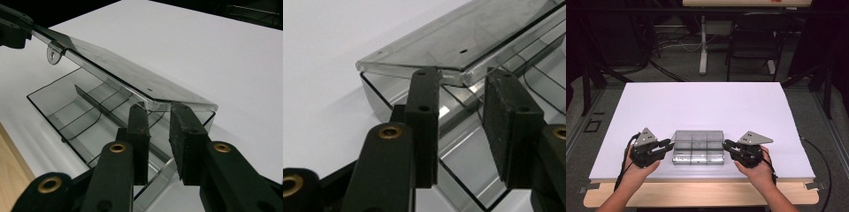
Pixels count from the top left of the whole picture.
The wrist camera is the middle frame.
Query: What distance separates the spot at pixel (x=350, y=49) from the camera, in m? Digits only.
Result: 0.273
Query: Is the spot at pixel (x=322, y=92) further away from the camera than the spot at pixel (x=456, y=117)? Return a boolean.
Result: True
Query: distance camera the spot at pixel (x=296, y=38)
In m, please. Digits only.
Result: 0.282
Query: Determine whether the spot at pixel (x=549, y=81) is located at a distance greater than 0.5m from the camera. Return a boolean.
Result: False
Query: By how much does the camera's distance to the spot at pixel (x=330, y=63) exceed its distance to the spot at pixel (x=445, y=201), in m? Digits only.
Result: 0.070
Query: Judging from the image, how far is the spot at pixel (x=445, y=201) from the spot at pixel (x=322, y=92), in m? Digits only.
Result: 0.137
